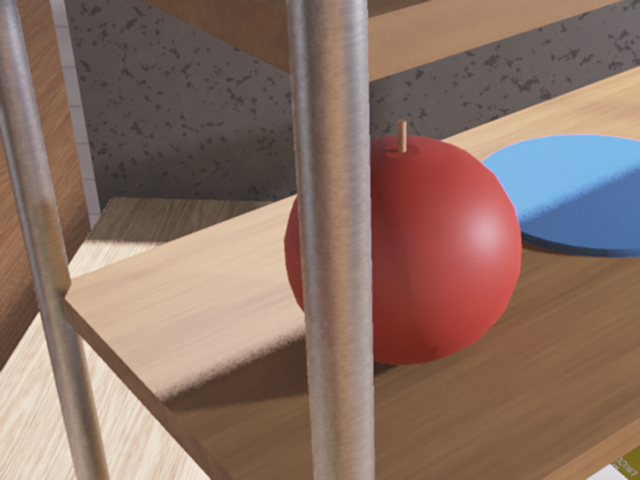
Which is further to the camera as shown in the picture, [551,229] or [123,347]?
[551,229]

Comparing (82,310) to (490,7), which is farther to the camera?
(82,310)

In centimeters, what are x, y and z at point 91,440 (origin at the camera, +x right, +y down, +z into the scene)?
(-9.6, 8.4, 42.4)

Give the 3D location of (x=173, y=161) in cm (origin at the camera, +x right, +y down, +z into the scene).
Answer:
(-11.2, -6.0, 77.6)

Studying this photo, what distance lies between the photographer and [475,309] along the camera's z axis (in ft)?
1.011

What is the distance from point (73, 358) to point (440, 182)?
0.177 m

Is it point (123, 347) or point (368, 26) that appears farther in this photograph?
point (123, 347)

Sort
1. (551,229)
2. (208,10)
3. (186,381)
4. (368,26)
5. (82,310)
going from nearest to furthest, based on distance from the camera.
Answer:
1. (368,26)
2. (208,10)
3. (186,381)
4. (82,310)
5. (551,229)

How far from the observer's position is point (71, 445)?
426mm

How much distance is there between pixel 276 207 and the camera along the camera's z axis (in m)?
0.438

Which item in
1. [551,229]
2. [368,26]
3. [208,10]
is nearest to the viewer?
[368,26]

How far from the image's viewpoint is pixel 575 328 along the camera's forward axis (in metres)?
0.354

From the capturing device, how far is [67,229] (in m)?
2.193

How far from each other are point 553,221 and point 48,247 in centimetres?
19.8

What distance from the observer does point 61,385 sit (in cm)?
40.8

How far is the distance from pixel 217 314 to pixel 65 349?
70 mm

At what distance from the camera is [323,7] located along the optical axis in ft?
0.562

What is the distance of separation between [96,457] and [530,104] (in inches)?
16.52

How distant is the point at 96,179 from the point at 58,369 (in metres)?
0.408

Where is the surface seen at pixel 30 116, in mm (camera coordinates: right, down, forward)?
(-100, -43, 350)

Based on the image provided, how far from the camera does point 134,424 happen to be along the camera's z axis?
56.7cm

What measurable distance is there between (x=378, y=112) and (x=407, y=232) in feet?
1.462

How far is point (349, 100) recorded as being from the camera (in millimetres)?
181
